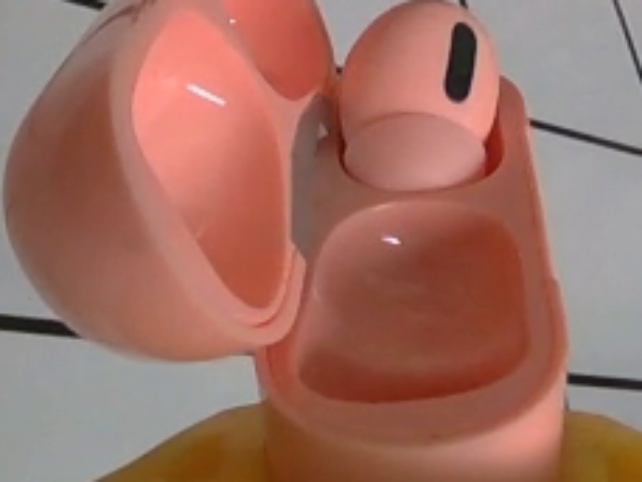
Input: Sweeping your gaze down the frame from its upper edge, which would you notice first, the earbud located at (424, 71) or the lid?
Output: The earbud.
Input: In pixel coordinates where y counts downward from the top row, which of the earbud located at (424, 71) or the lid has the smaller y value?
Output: The earbud.
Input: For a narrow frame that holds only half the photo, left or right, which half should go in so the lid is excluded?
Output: Right.
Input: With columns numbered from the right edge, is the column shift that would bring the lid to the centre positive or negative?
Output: Negative.
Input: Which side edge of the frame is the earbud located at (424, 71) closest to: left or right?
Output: Right.
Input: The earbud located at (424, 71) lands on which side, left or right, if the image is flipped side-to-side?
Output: Left.
